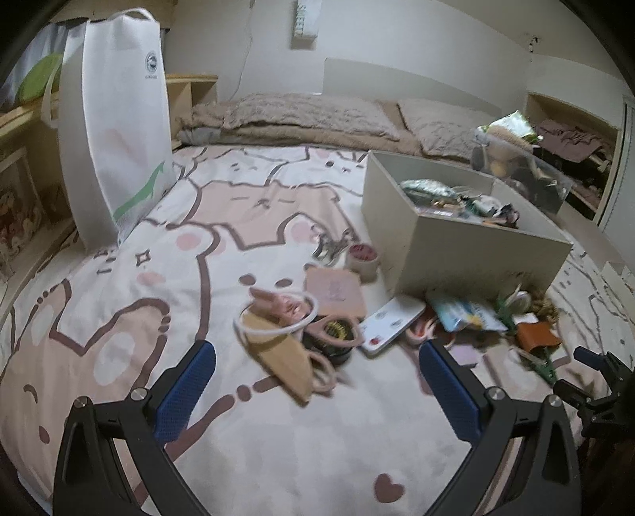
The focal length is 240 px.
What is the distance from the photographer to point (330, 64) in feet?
2.98

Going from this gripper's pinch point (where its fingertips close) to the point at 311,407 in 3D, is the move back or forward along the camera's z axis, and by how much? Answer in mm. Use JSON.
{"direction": "forward", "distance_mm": 42}

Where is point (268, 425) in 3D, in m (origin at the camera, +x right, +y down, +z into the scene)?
(-0.035, 0.115, 0.155)

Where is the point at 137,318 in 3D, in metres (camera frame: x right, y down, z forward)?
(-0.189, 0.050, 0.206)

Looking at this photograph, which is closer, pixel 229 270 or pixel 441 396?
pixel 441 396

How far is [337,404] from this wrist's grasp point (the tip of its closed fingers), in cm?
8.8

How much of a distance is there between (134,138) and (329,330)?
403 mm

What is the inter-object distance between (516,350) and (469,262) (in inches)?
5.21

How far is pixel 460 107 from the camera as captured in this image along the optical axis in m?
0.91

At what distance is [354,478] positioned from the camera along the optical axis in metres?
0.13

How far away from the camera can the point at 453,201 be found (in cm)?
32.9

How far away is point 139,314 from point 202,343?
17.8 cm

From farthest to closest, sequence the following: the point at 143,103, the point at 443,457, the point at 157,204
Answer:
the point at 157,204 → the point at 143,103 → the point at 443,457

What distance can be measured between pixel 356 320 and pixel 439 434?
0.14 m

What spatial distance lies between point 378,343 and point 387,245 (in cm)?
13.4

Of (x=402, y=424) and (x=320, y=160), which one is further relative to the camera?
(x=320, y=160)

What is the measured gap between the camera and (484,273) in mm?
244

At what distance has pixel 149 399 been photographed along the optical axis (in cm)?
6.1

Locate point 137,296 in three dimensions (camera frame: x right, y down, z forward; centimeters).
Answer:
(-20.6, 2.8, 22.7)

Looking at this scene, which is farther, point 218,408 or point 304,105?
point 304,105

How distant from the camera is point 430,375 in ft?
0.31

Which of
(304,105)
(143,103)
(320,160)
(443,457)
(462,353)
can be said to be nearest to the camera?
(443,457)

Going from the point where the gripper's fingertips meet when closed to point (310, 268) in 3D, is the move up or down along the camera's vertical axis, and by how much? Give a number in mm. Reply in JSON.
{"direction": "up", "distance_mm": 40}

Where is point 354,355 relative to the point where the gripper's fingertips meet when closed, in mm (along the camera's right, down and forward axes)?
(37, 44, 87)

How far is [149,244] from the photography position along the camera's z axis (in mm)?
302

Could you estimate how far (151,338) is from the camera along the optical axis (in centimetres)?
19.3

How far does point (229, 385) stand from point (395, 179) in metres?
0.43
